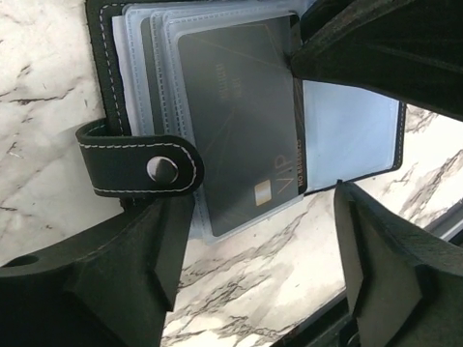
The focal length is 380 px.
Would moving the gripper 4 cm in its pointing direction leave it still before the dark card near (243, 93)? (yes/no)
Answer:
No.
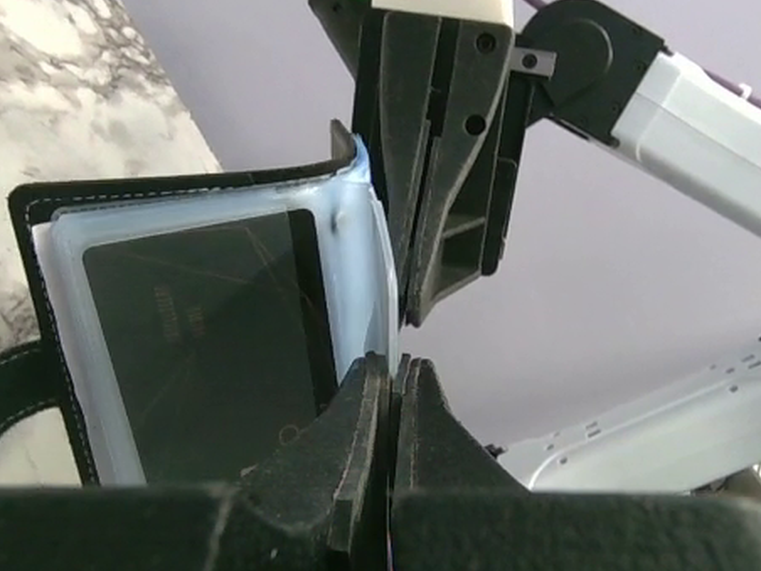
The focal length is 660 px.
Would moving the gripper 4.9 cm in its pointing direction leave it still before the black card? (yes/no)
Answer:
No.
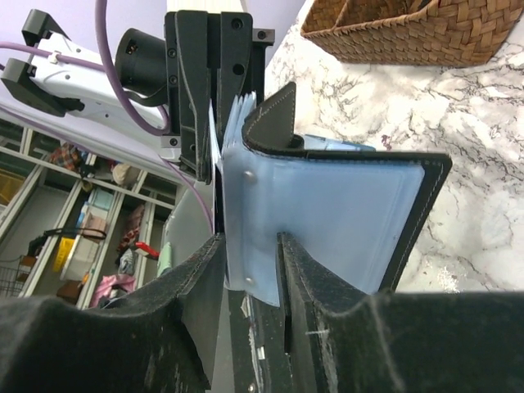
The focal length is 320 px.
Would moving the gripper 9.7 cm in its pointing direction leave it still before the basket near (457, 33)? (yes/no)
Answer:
Yes.
